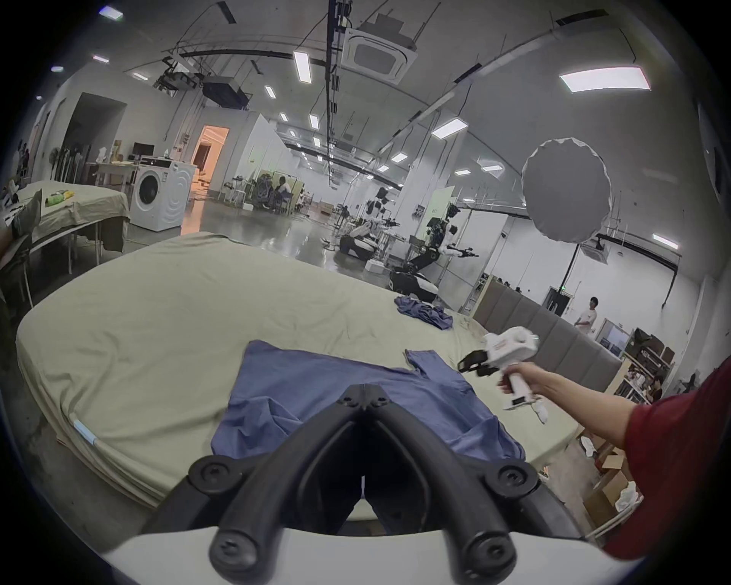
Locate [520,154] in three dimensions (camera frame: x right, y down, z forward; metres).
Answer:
(5.037, -4.515, 4.843)

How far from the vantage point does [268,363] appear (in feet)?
1.323

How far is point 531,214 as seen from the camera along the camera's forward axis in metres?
1.372

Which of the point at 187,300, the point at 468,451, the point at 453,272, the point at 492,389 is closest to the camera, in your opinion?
the point at 468,451

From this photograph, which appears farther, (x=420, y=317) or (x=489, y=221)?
(x=489, y=221)

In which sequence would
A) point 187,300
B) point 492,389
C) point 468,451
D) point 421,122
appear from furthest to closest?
point 421,122 > point 492,389 > point 187,300 > point 468,451

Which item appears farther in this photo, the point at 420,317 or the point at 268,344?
the point at 420,317

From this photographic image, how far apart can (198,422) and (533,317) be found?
1512 mm

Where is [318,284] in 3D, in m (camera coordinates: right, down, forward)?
(-0.211, -0.038, 0.952)

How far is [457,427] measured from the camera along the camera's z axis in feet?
1.408

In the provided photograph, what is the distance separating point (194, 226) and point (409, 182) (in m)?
5.753

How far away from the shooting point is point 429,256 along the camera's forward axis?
2972mm

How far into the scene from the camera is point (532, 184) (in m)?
1.267

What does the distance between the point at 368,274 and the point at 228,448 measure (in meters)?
3.409

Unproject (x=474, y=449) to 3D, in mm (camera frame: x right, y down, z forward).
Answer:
(249, 353, 365)

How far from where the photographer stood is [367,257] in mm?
4369

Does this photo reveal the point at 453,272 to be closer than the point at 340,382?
No

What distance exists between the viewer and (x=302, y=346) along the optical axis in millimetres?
512

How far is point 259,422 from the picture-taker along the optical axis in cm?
26.7

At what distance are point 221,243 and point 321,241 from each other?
12.432 ft

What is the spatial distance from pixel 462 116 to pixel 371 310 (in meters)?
7.265

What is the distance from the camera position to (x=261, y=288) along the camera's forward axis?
69.7cm

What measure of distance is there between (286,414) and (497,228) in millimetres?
3425
